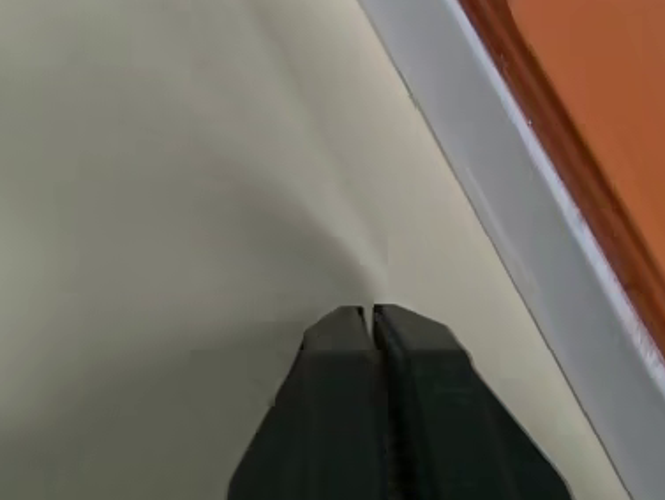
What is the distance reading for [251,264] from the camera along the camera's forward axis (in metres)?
0.11

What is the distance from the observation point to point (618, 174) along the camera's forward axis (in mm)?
110

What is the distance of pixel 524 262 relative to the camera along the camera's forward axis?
0.384 ft

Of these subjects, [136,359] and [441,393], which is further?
[136,359]

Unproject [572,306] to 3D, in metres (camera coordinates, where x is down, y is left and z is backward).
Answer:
(0.009, -0.038, -0.112)

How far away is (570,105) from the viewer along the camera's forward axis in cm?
11.1

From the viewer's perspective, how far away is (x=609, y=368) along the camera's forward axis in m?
0.11

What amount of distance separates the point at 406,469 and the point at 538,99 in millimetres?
67

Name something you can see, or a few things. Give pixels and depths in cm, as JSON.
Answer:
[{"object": "white box", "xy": [517, 221], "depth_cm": 11.5}]

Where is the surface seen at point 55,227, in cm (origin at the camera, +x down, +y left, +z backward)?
(-0.3, 4.1, -10.2)

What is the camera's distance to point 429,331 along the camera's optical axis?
3.37 inches

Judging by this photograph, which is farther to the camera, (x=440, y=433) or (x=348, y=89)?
(x=348, y=89)

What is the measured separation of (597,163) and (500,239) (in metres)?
0.02

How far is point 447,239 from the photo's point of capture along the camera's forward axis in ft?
0.39

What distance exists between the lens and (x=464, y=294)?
4.61 inches

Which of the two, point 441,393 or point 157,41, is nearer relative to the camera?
point 441,393

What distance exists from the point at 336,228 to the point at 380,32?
3.8cm

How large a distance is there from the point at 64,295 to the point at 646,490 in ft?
0.32
